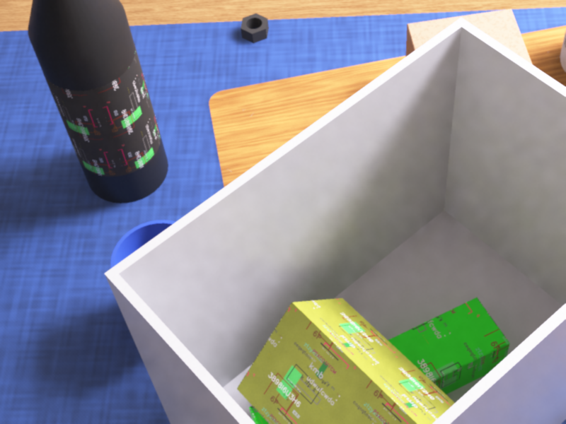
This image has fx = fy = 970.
What is the depth value of the nut located at (252,23)? Roughly is fine. Don't use digits.
nine hundred eighty-four millimetres
what's the real distance the point at (6,5) to the nut located at (252,23)
Roughly is fine. Don't use digits.
one thousand three hundred eighty-eight millimetres
By what amount is the point at (6,5) deeper than the point at (565,61)? Roughly is fine. Don't use digits.
one thousand three hundred millimetres
